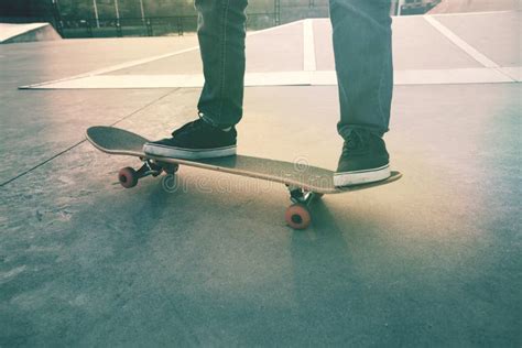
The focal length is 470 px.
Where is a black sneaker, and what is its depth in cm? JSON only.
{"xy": [195, 142], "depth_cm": 120.6}
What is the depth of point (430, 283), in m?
0.865
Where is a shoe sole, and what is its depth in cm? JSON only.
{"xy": [188, 152], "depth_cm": 120.6}
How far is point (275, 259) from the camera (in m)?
0.942
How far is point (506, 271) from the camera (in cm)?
88.1
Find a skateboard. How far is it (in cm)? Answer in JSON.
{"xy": [236, 165], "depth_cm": 114.6}
